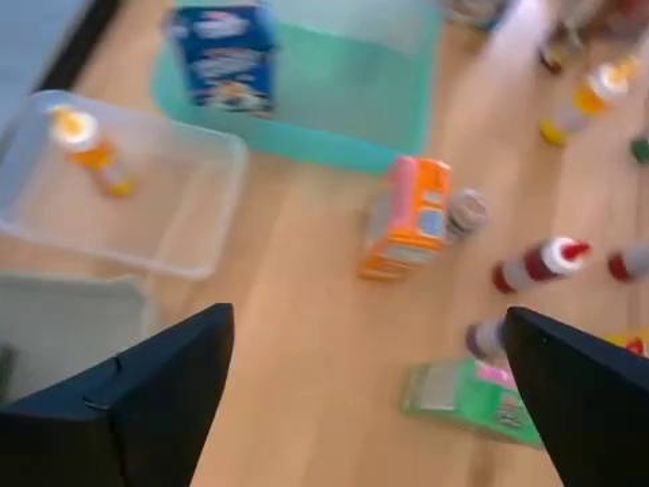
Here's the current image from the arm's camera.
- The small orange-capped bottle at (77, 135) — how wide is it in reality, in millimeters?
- 30 mm.
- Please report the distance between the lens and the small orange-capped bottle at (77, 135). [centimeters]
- 32.7 cm.
